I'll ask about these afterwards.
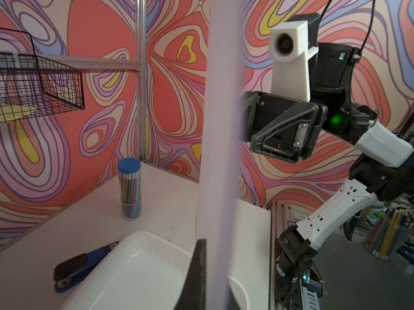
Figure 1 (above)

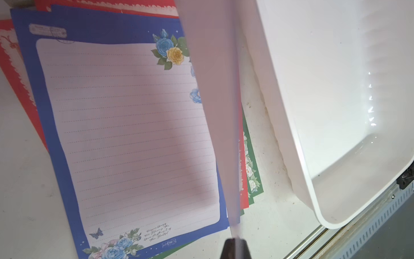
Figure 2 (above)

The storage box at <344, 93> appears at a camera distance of 29.9 cm.
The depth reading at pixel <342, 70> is 29.1 cm.
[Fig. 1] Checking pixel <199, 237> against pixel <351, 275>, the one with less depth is pixel <199, 237>.
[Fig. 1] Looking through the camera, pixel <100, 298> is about 40.9 cm away.
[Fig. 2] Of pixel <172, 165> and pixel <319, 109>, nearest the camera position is pixel <172, 165>.
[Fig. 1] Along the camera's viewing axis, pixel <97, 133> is 69.7 cm out.
